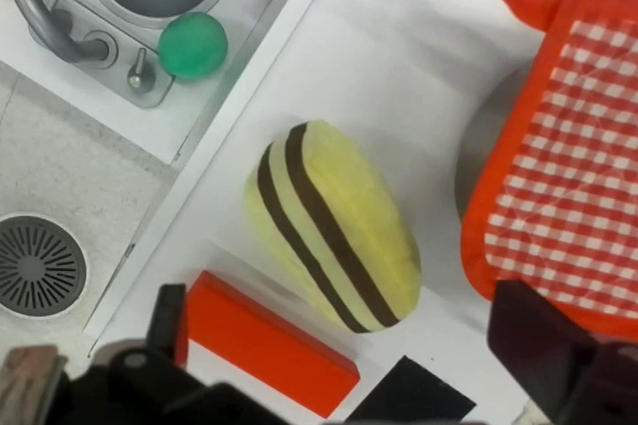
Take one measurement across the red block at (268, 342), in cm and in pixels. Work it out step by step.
Real size ≈ 3.2 cm
Opposite edges: (249, 375), (283, 320)
Apparent size = √((283 − 249)² + (375 − 320)²) = 65 px
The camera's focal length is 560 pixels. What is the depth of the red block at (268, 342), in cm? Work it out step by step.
Distance from the camera = focal length × real size ÷ apparent size = 560 × 3.2 ÷ 65 = 27.6 cm
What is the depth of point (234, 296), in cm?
26.8
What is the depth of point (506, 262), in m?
0.198
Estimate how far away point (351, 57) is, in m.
0.233
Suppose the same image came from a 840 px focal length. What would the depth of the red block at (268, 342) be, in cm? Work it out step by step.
Distance from the camera = focal length × real size ÷ apparent size = 840 × 3.2 ÷ 65 = 41.4 cm
